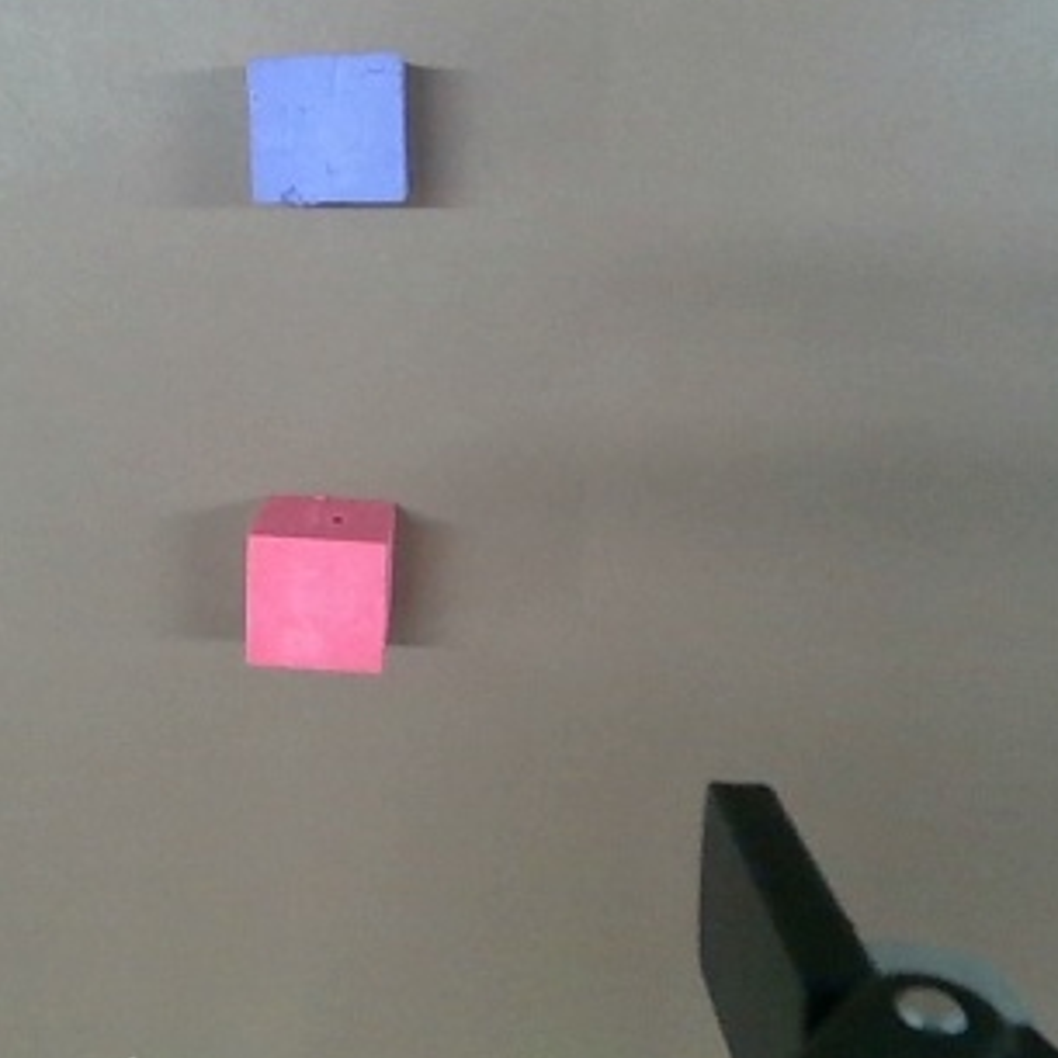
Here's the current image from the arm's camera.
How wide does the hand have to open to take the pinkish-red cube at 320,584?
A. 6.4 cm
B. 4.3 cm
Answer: A
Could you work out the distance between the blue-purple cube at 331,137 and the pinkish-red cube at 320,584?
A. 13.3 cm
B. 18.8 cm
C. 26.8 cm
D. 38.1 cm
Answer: B
